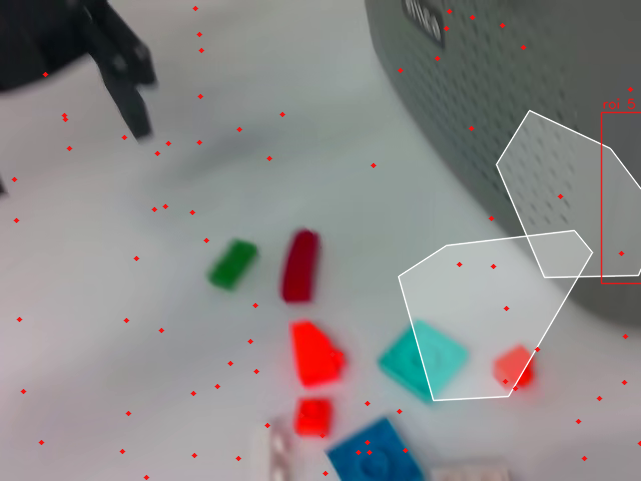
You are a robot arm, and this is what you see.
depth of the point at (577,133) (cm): 23.2
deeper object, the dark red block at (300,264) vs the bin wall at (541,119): dark red block
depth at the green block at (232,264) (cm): 36.0
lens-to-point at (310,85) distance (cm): 48.3
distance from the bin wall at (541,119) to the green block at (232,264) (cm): 19.2
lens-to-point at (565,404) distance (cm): 27.2
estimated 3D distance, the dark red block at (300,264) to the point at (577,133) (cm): 16.6
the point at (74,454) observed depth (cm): 30.8
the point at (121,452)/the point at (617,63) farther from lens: point at (121,452)
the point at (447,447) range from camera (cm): 27.1
